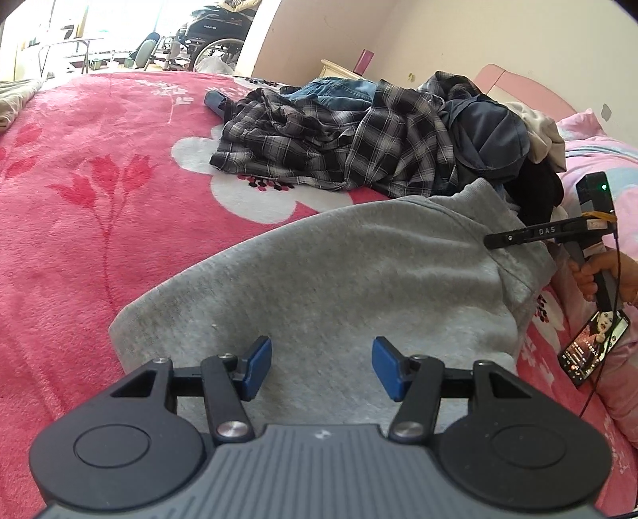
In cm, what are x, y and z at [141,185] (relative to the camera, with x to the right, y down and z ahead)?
(-18.3, -8.8, 25.3)

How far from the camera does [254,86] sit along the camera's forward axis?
2.073 feet

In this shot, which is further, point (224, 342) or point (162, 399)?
point (224, 342)

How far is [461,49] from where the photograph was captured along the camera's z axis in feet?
3.917

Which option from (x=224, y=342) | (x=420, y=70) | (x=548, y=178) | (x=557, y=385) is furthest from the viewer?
(x=420, y=70)

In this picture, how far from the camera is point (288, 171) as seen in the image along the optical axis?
14.59 inches

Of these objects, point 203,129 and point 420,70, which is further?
point 420,70

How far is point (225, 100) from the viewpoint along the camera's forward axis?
40.0cm

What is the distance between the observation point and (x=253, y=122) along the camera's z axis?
38.0 centimetres

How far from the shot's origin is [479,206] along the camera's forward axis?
0.276 m

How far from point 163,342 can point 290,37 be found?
186.2cm

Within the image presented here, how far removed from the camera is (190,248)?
0.226m

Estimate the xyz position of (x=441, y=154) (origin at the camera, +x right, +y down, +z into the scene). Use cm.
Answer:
(20.4, -19.9, 44.6)

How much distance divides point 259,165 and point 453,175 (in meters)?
0.313

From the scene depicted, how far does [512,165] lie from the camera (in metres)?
0.385

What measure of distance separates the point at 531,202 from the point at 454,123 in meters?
0.201

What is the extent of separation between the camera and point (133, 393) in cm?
7.3

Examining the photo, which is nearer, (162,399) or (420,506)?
(420,506)

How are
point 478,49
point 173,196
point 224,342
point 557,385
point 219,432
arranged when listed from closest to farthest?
point 219,432
point 224,342
point 173,196
point 557,385
point 478,49

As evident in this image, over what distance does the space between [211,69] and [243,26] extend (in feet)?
1.363

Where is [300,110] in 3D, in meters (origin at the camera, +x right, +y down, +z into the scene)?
(-0.033, -0.249, 0.410)

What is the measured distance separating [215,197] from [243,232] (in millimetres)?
57

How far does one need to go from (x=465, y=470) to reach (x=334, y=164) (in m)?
0.418
